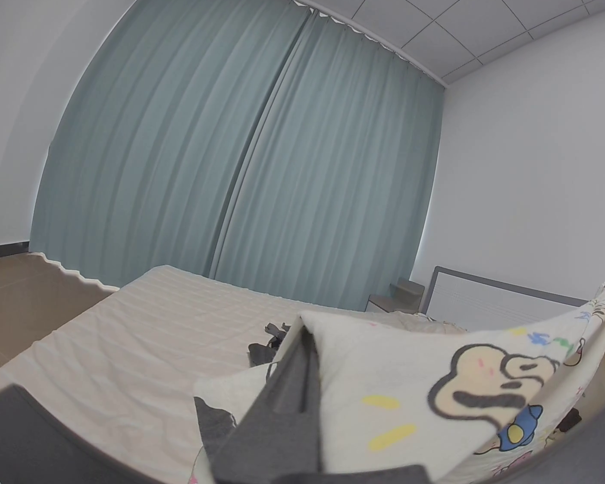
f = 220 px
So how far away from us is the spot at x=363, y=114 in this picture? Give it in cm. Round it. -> That's 167 cm.
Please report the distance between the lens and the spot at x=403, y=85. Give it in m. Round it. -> About 1.75 m.
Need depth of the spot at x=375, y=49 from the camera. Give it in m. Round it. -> I'd say 1.63 m.
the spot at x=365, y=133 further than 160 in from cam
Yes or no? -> no
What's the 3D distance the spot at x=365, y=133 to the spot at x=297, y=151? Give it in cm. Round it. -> About 63 cm apart.
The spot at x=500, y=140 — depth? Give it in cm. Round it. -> Close to 124 cm.
